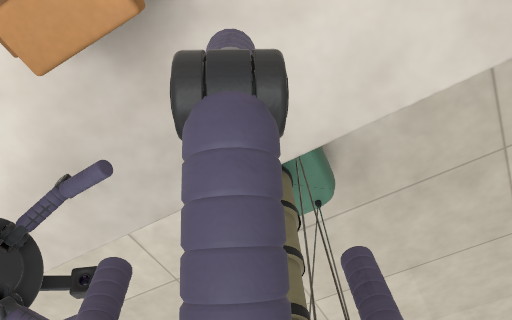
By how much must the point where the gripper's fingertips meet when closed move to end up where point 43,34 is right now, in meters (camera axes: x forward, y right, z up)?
(0.118, -0.145, 0.107)

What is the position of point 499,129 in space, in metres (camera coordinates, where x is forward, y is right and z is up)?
(1.518, 1.062, 0.133)

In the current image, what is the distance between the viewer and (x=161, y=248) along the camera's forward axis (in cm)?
186.1

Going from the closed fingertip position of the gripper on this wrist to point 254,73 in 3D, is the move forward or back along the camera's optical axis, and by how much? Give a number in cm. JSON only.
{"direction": "back", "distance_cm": 8.3}

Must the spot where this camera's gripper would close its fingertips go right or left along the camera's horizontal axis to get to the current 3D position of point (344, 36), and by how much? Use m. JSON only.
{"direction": "right", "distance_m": 0.104}

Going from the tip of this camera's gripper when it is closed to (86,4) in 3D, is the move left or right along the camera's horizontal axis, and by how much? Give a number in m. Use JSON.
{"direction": "left", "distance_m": 0.109}

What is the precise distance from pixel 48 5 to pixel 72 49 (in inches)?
1.22

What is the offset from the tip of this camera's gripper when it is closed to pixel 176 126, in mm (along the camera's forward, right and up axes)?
(-82, -4, 22)

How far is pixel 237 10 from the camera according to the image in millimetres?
362

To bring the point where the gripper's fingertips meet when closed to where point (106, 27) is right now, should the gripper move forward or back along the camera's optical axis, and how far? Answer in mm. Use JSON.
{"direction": "forward", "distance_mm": 117}

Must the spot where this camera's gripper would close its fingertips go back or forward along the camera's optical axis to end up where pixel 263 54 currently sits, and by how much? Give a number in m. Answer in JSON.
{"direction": "back", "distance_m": 0.082}

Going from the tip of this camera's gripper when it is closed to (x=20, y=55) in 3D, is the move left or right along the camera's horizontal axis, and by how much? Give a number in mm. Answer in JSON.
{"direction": "left", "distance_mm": 166}

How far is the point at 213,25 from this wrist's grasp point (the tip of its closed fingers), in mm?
289

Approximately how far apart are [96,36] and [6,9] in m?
0.06

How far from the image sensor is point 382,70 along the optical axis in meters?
0.40

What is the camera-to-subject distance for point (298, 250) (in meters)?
1.02

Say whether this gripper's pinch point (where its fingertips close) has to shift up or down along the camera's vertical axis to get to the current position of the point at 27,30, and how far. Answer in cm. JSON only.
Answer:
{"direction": "up", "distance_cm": 11.0}

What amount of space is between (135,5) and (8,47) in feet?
0.39

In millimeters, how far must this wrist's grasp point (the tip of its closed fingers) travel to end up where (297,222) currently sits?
1073

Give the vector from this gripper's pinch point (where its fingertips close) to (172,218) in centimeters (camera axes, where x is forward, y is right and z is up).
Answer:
(161.4, -41.1, -27.6)
